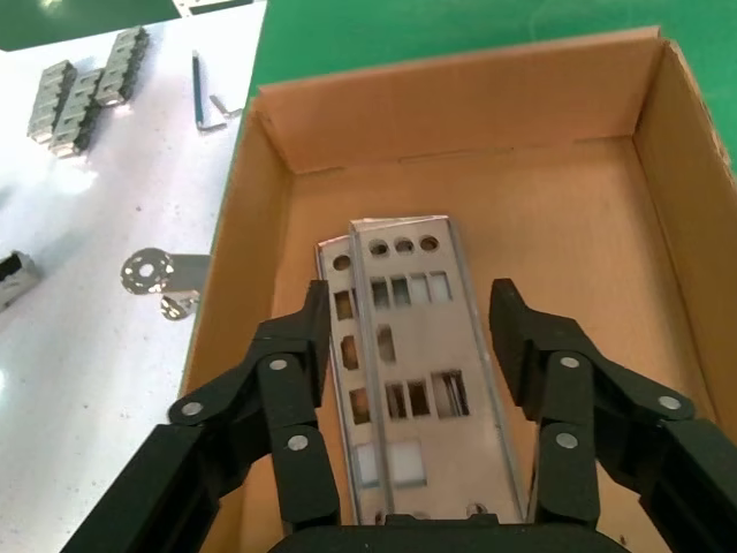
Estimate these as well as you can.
Using depth, how far is the box at 567,254 from the spot at pixel 413,78 (metres)? Answer: approximately 0.103 m
How far would I have to move to get from the spot at pixel 0,431 to the spot at pixel 2,104 in a straight line (metres)? Answer: approximately 0.418 m
Need depth of the box at 567,254 from the camera. [metres] Answer: approximately 0.216 m
please estimate depth for the spot at pixel 557,531
[metres] Answer: approximately 0.071 m
What is the range offset of the spot at pixel 2,104 behind the spot at pixel 0,431 (metres)? Answer: approximately 0.224 m
